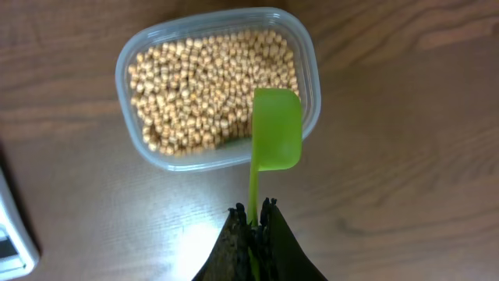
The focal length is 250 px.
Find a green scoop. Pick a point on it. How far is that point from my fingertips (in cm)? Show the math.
Where the fingertips would meet: pixel (246, 232), depth ≈ 9.5 cm
Green scoop: pixel (277, 128), depth ≈ 11.0 cm
Ahead = object depth - fingertip depth = 11.0 - 9.5 = 1.5 cm
Right of the fingertips ≈ 1.4 cm
Down from the fingertips ≈ -3.9 cm
Straight-line distance = √(ahead² + right² + down²) = √(1.5² + 1.4² + (-3.9)²) = 4.4 cm
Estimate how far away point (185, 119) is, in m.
0.220
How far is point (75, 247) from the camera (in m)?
0.282
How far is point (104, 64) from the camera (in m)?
0.255
